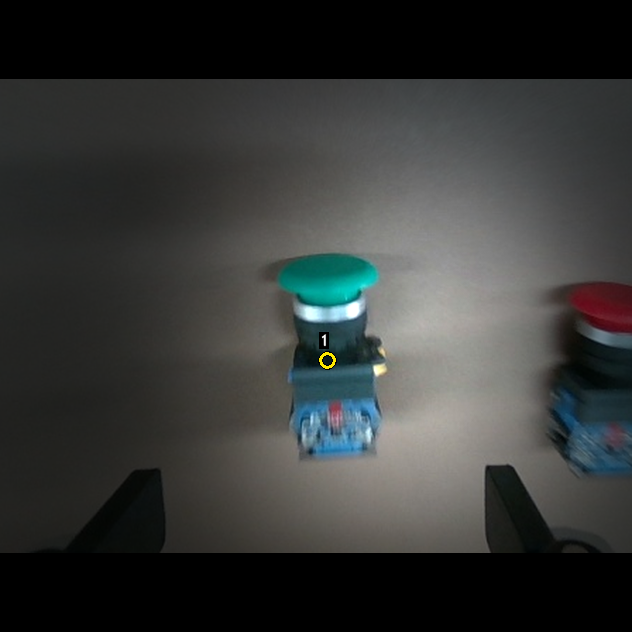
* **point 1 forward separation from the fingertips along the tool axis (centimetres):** 5.3
